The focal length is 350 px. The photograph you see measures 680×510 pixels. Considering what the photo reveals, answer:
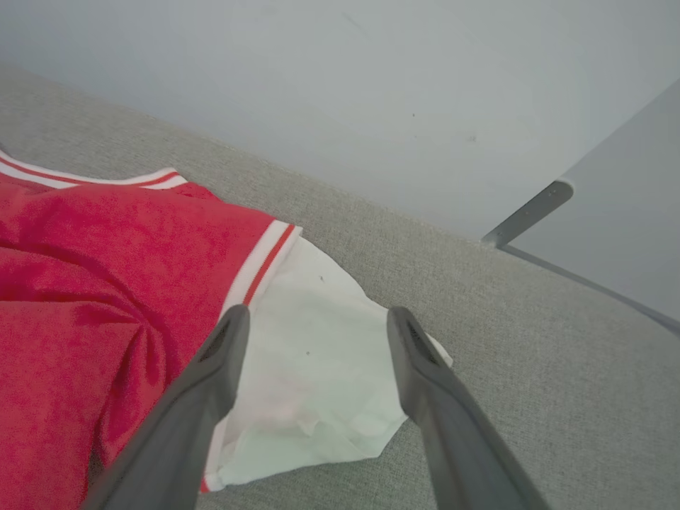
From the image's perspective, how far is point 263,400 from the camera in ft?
0.634

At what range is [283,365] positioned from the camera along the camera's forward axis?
205 mm

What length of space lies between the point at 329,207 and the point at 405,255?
0.230ft

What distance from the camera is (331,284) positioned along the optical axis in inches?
9.15

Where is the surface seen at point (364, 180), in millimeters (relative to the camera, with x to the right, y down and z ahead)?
(30, -95, 456)

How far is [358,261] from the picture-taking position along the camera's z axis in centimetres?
26.0

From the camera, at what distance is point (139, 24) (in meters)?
0.336

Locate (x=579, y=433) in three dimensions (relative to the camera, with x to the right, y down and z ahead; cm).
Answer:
(16.4, 12.4, 25.1)

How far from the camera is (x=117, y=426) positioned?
0.529 feet

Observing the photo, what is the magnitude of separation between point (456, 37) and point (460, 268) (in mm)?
188

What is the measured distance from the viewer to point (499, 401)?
24.0 centimetres

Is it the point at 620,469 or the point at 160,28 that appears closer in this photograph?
the point at 620,469

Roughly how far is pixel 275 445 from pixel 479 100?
0.329 m

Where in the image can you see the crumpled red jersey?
[3, 319]

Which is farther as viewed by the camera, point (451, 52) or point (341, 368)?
point (451, 52)

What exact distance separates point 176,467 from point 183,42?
404 millimetres

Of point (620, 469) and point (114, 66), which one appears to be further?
point (114, 66)

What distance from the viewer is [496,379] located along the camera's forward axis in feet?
0.811
